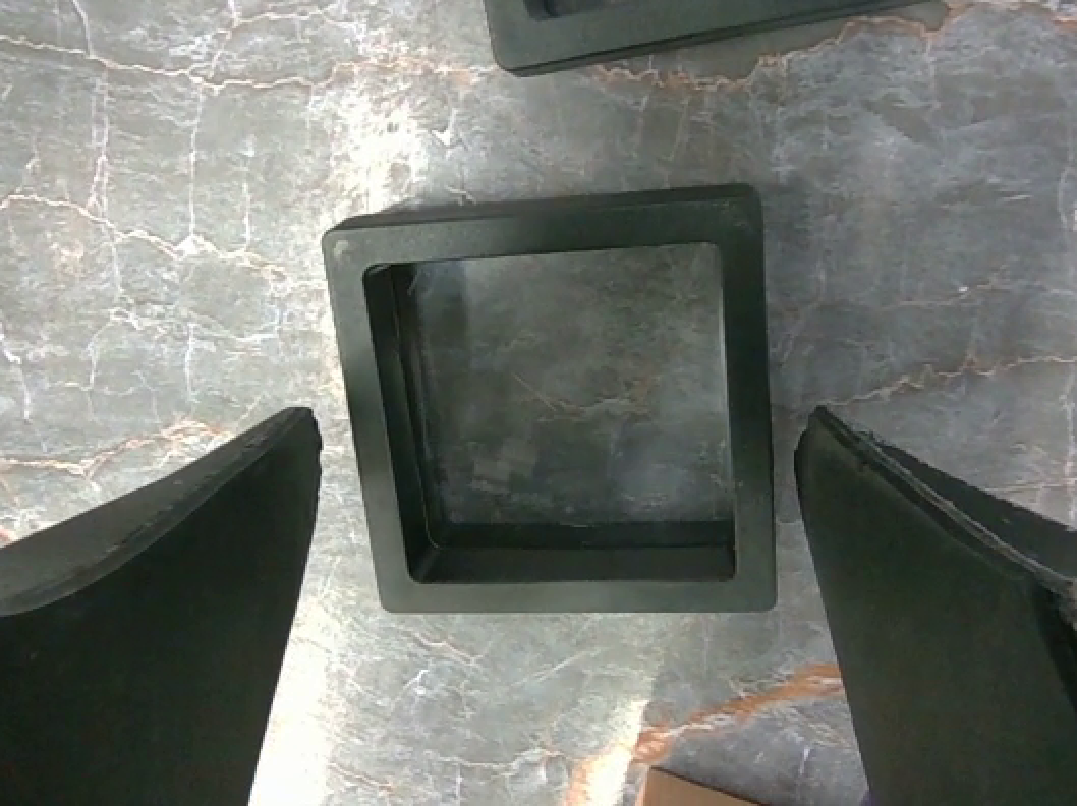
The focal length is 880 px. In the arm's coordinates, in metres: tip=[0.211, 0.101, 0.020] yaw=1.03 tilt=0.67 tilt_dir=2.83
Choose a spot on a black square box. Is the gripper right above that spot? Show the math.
Black square box: pixel (656, 564)
Going straight down, the gripper lands at: (569, 399)
Offset right in the picture ≈ 0.017 m
Offset up in the picture ≈ -0.027 m
Picture right, in the arm's axes = (cos(yaw), sin(yaw)) = (cos(1.03), sin(1.03)) = (0.515, 0.857)
Picture up, in the arm's axes = (-sin(yaw), cos(yaw)) = (-0.857, 0.515)
Move = offset right * picture right + offset up * picture up = 0.017 * (0.515, 0.857) + (-0.027) * (-0.857, 0.515) = (0.032, 0.001) m
Target = tip + move = (0.211, 0.101) + (0.032, 0.001) = (0.243, 0.102) m
Distance to move = sqrt(0.032^2 + 0.001^2) = 0.032 m
Lined up (within 0.02 m)? 0.032 >= 0.02, so no
